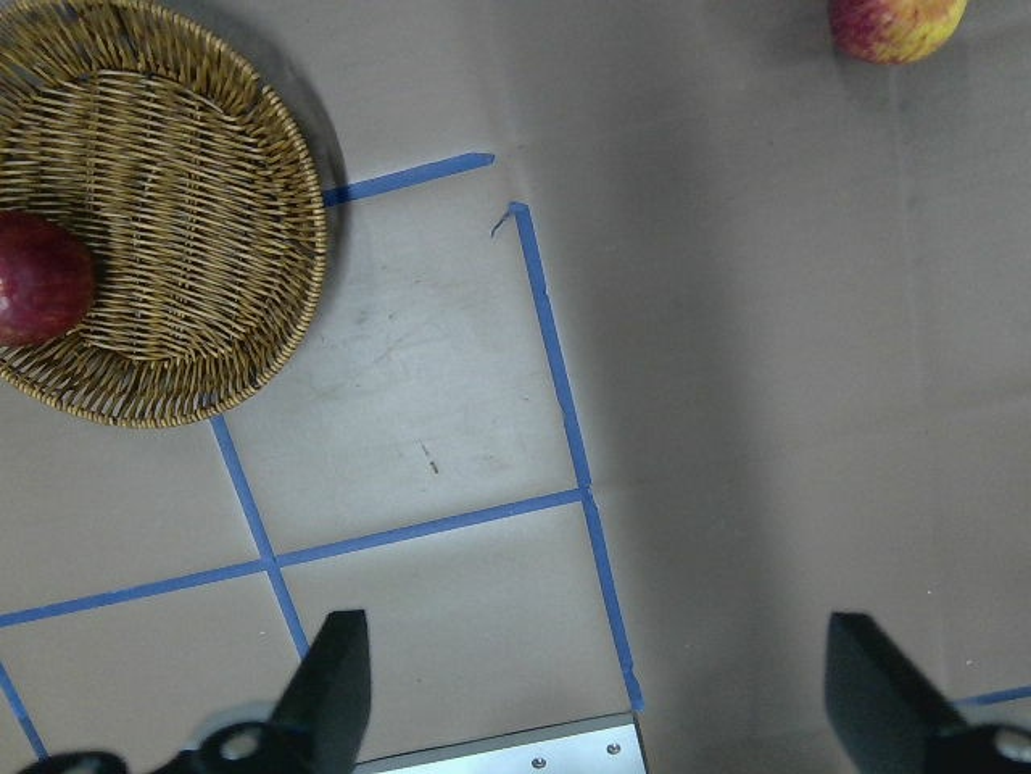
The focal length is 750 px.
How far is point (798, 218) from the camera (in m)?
0.48
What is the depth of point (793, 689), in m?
0.60
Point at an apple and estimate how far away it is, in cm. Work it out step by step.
Pixel: (875, 31)
Edge pixels: (832, 32), (952, 32)
Size in pixels = 952 - 832 = 120 px
True size ≈ 6.2 cm
Depth = focal length × true size / size in pixels = 750 × 6.2 / 120 = 38.8 cm
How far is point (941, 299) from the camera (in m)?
0.50
